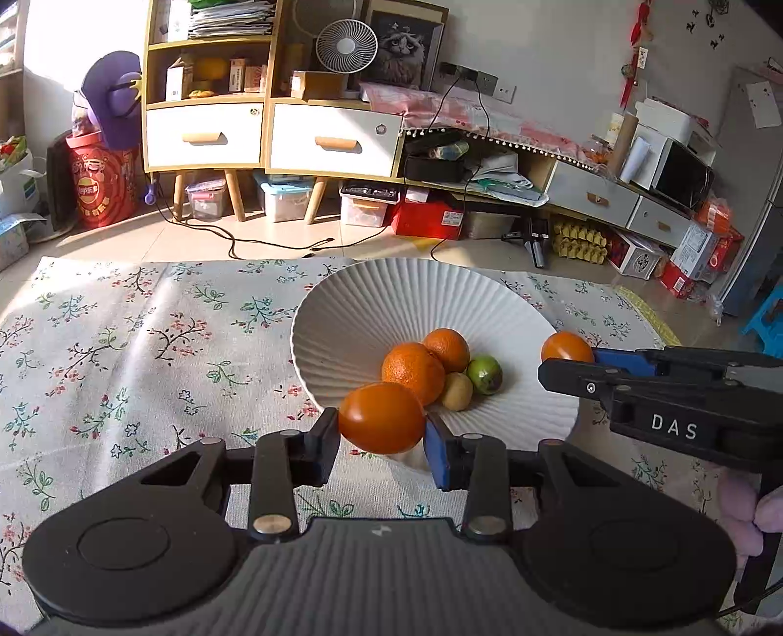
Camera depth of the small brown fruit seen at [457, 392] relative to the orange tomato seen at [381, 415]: farther.
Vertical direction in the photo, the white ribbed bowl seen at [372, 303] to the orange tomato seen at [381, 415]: down.
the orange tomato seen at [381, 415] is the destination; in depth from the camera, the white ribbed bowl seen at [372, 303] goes closer
